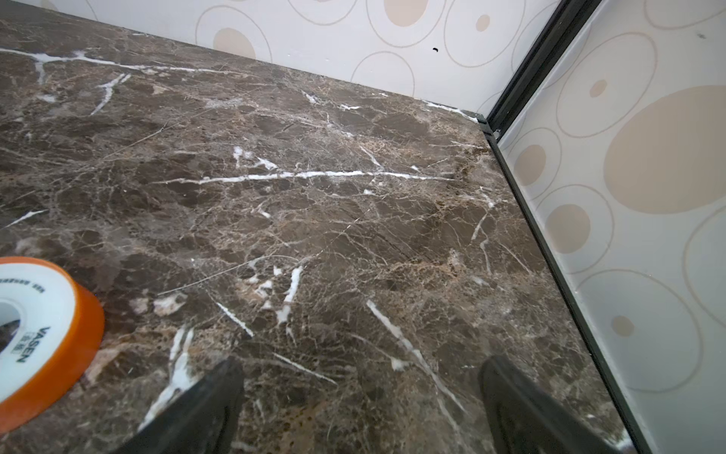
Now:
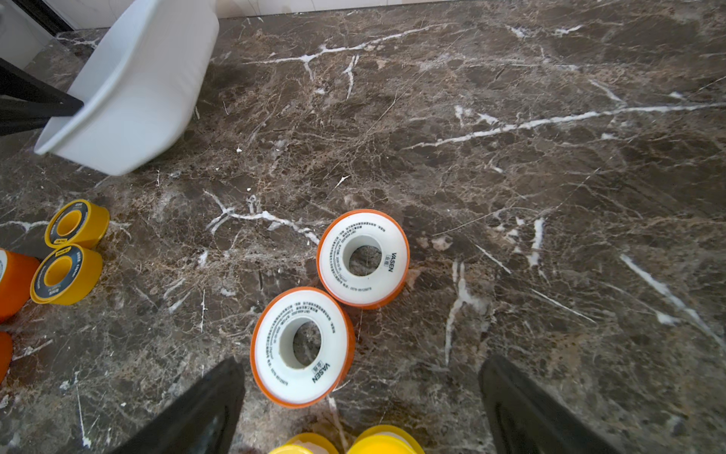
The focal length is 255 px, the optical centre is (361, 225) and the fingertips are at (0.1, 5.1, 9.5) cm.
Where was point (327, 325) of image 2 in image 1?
out of view
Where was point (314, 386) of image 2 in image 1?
out of view
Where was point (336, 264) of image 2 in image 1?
out of view
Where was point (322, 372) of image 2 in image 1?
out of view
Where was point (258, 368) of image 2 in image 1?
out of view
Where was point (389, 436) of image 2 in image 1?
out of view
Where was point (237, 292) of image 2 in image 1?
out of view
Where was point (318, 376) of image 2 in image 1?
out of view
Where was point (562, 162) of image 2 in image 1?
[329, 211]
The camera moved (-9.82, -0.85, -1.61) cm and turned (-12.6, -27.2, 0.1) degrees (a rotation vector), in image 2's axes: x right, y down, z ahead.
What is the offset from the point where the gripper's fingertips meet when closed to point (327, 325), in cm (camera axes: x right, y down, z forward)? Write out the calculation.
In image 1: out of view, so can't triangulate
Depth ≈ 17.9 cm
Right of the camera ≈ -2.4 cm
Down from the camera ≈ 6.6 cm
From the fingertips = (right, down, depth) − fingertips = (-2.4, 6.6, 17.9) − (0.1, 5.1, 9.5) = (-2.5, 1.5, 8.4) cm
Between the fingers? no
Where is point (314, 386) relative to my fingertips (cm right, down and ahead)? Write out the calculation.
In image 1: out of view, so can't triangulate
Depth ≈ 16.6 cm
Right of the camera ≈ -3.1 cm
Down from the camera ≈ 9.8 cm
From the fingertips = (right, down, depth) − fingertips = (-3.1, 9.8, 16.6) − (0.1, 5.1, 9.5) = (-3.2, 4.7, 7.1) cm
Between the fingers? no
